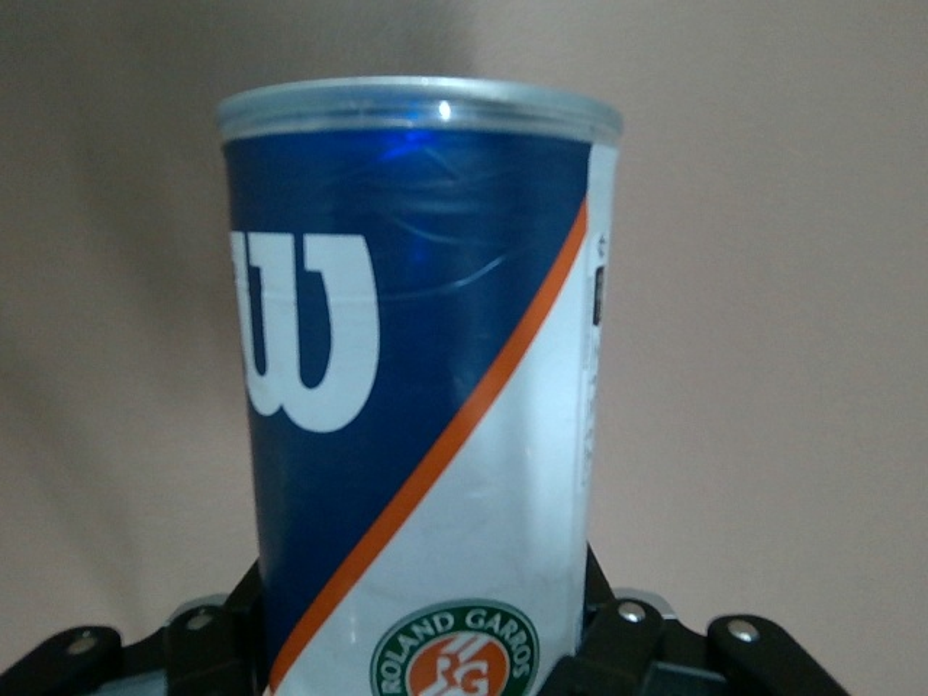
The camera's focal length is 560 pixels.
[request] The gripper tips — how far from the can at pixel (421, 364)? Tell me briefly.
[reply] Measured at the fingertips, my distance to the can at pixel (421, 364) is 4 inches.
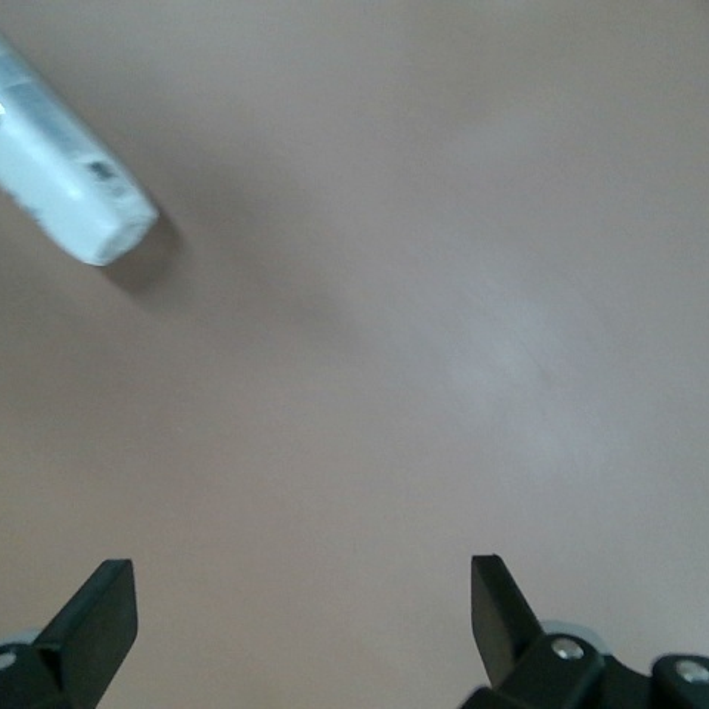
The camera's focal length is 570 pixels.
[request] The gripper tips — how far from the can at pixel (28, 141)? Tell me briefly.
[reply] Measured at the fingertips, my distance to the can at pixel (28, 141) is 14 inches.
